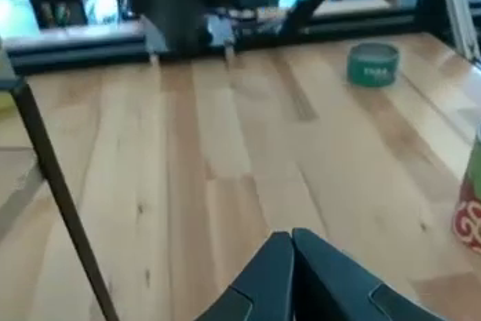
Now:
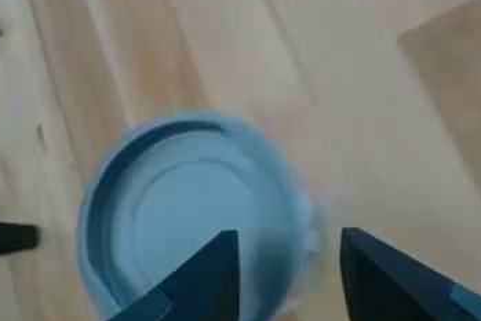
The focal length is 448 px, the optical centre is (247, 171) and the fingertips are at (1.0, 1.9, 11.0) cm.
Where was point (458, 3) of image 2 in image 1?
[450, 274]
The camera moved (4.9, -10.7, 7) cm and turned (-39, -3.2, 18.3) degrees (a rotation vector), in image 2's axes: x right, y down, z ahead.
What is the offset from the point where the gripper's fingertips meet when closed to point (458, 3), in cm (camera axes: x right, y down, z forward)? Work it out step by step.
Same point in image 1: (450, 274)
Lens distortion: small
Without the rotation = (450, 274) rotated by (39, 3.2, -18.3) degrees = (484, -136)
Shift in y = -136 − 3 = -139 px
Pixels from centre = -136 − 171 = -307 px
Depth = (focal length × move down − pixels from centre × move ahead) / shift = (448 × (-10.7) − (-307) × 7) / (-139) = (-4793.6 − (-2149)) / (-139) = -2644.6 / (-139) = 19.0 cm
Right of the camera ≈ 9.1 cm
Down from the camera ≈ -7.2 cm
From the fingertips = (right, down, depth) − fingertips = (9.1, -7.2, 19.0) − (1.0, 1.9, 11.0) = (8.1, -9.1, 8.0) cm
Is that point where the fingertips would close? no
